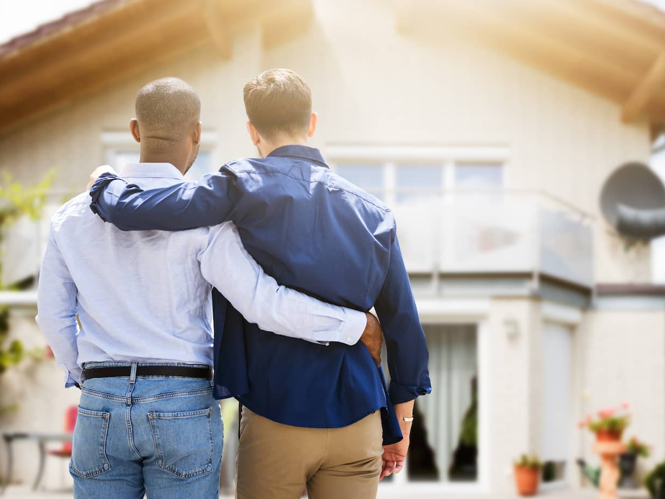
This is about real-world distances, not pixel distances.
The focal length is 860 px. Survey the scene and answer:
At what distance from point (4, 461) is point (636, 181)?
9.52 meters

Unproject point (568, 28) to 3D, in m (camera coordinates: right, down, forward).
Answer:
(3.29, -3.08, 12.17)

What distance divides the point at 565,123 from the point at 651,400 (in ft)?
13.7

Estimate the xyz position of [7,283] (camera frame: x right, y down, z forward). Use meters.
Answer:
(-4.11, 0.43, 10.77)

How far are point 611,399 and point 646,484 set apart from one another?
80.6 inches

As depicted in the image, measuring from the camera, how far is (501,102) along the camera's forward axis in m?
12.9

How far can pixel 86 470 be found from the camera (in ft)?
7.17

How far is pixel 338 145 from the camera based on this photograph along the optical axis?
12603mm

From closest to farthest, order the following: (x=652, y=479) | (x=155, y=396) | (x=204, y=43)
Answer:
(x=155, y=396), (x=652, y=479), (x=204, y=43)

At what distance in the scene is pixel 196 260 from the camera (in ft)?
7.47

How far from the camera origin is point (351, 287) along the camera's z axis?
2.32m

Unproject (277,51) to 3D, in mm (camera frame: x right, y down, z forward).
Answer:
(-821, -2976, 12923)

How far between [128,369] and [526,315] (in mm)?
9278

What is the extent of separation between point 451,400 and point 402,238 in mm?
2234

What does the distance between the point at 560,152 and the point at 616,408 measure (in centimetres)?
376

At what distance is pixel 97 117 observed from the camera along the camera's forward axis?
12172 mm

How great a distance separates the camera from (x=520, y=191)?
11.1m

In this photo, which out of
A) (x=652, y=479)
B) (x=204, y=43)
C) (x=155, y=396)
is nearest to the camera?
(x=155, y=396)

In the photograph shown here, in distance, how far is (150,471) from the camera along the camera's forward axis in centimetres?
219

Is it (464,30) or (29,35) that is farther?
(464,30)

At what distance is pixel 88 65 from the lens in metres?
11.7

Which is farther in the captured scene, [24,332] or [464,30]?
[464,30]

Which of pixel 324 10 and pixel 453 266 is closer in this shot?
pixel 453 266
